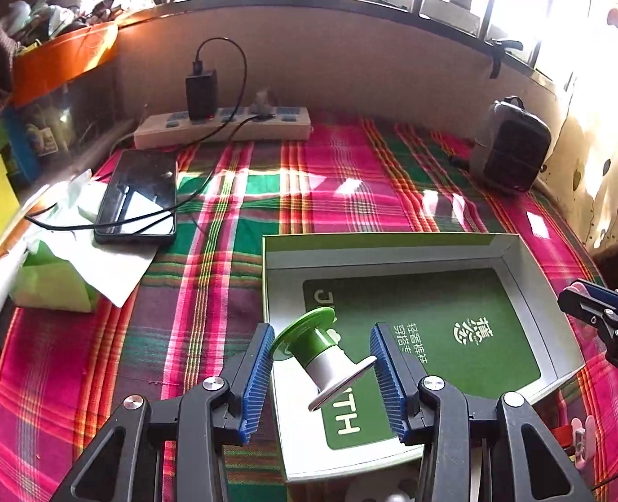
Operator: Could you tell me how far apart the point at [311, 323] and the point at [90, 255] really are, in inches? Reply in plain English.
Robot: About 6.7 inches apart.
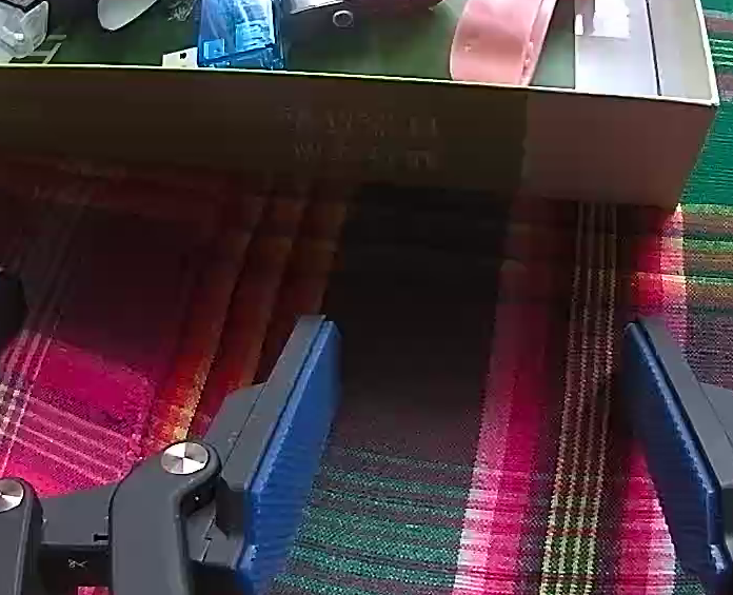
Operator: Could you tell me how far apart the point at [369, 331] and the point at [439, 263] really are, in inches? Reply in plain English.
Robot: About 0.8 inches apart.
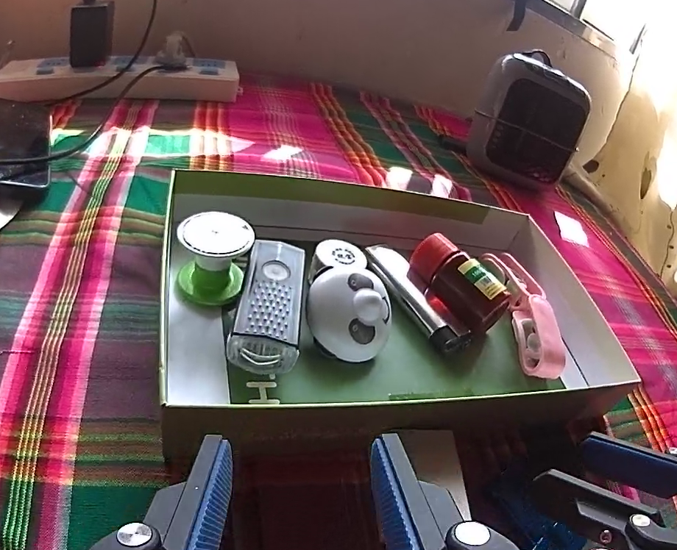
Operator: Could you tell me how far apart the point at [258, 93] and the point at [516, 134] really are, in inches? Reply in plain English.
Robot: About 10.7 inches apart.
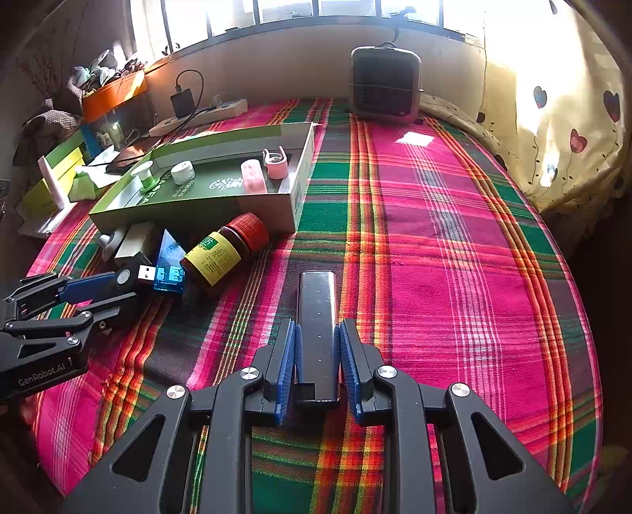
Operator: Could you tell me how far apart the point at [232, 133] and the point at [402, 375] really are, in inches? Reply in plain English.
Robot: About 11.8 inches apart.
